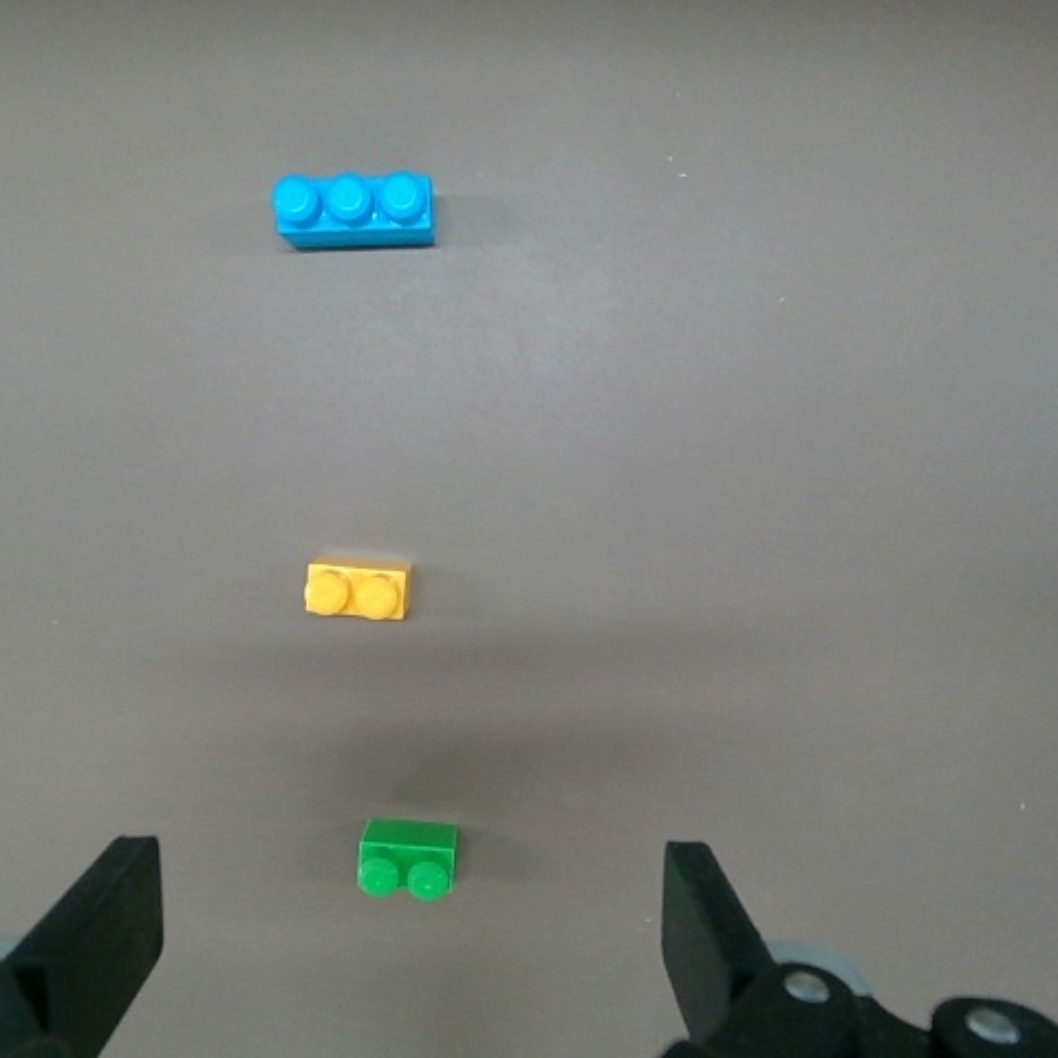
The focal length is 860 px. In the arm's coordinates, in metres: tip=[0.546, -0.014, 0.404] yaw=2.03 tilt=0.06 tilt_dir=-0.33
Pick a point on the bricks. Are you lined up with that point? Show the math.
Bricks: pixel (408, 884)
Where the gripper would land: (481, 550)
Error right in the image: about -0.048 m
Error up in the image: about -0.210 m
Image right, in the arm's axes = (cos(yaw), sin(yaw)) = (cos(2.03), sin(2.03)) = (-0.443, 0.896)
Image up, in the arm's axes = (-sin(yaw), cos(yaw)) = (-0.896, -0.443)
Move = error right * image right + error up * image up = -0.048 * (-0.443, 0.896) + (-0.210) * (-0.896, -0.443) = (0.209, 0.050) m
Target = tip + move = (0.546, -0.014) + (0.209, 0.050) = (0.755, 0.036) m
Length of the move = sqrt(0.209^2 + 0.050^2) = 0.215 m
Lined up (within 0.02 m)? 0.215 >= 0.02, so no
